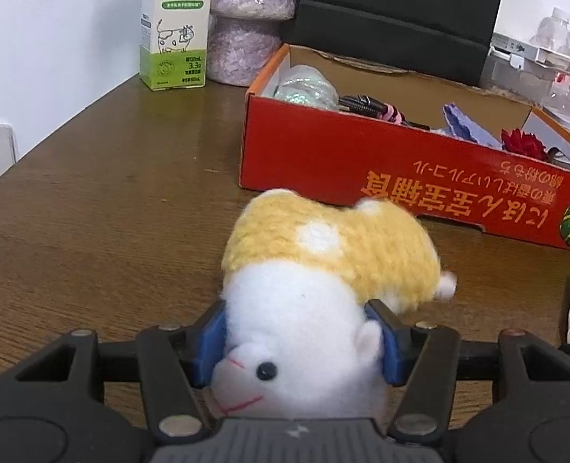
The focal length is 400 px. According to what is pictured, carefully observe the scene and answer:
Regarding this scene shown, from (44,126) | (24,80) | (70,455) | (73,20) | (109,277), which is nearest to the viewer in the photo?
(70,455)

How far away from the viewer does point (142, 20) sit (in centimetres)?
43.2

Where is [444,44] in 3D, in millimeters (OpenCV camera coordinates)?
(203, -238, 445)

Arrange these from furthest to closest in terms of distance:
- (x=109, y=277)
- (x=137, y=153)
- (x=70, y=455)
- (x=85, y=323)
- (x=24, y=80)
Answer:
1. (x=24, y=80)
2. (x=137, y=153)
3. (x=109, y=277)
4. (x=85, y=323)
5. (x=70, y=455)

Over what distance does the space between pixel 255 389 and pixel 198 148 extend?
0.872 ft

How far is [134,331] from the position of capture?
0.18 meters

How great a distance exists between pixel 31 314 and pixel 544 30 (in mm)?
737

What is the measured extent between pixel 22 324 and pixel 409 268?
184 mm

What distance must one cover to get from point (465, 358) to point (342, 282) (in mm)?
53

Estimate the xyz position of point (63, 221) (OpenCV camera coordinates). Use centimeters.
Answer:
(-14.4, -0.5, 23.3)

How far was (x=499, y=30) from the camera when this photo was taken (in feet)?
1.71

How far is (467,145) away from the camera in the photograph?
24.5cm

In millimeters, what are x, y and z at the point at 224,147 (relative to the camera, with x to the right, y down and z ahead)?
(-53, -73, 345)

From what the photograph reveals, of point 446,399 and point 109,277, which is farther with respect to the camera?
point 109,277

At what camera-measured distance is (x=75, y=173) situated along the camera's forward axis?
0.28 m

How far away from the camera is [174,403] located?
69 mm

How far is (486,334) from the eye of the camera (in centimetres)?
20.2

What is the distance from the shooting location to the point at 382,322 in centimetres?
12.7

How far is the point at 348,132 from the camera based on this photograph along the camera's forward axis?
0.826 ft

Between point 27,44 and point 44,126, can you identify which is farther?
point 44,126

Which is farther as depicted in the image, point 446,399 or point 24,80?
point 24,80

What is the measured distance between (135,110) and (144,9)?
5.72 inches
